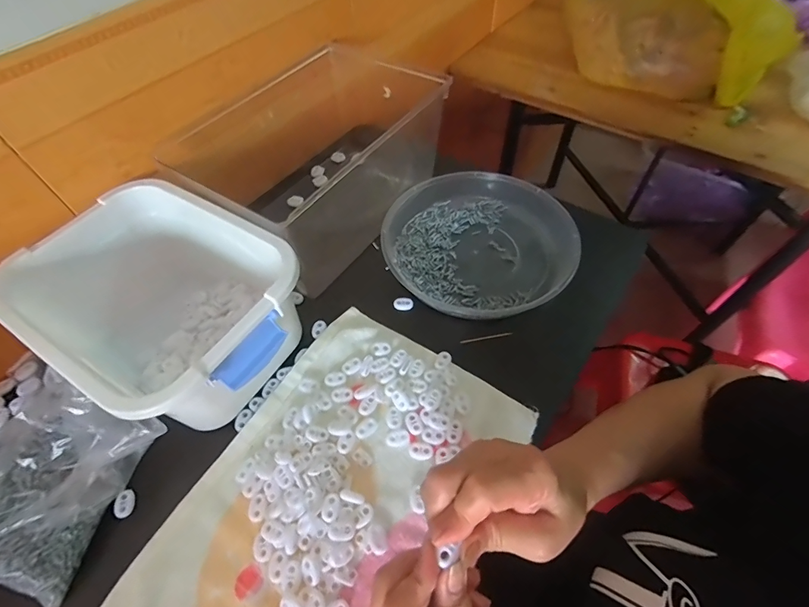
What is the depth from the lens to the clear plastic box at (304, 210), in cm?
53.2
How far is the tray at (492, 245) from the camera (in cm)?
49.6
